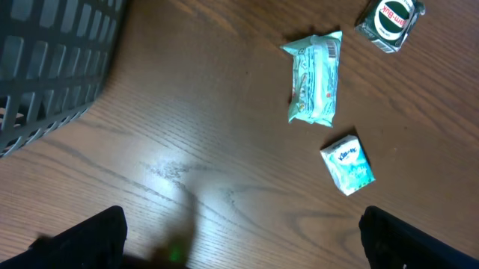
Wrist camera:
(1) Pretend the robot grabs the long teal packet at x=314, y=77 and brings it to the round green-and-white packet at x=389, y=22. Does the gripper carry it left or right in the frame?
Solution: right
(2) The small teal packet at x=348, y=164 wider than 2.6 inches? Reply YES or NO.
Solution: NO
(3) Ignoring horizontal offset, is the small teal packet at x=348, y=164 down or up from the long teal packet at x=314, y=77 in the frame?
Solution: down
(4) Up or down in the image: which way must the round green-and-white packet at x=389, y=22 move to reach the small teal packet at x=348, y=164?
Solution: down
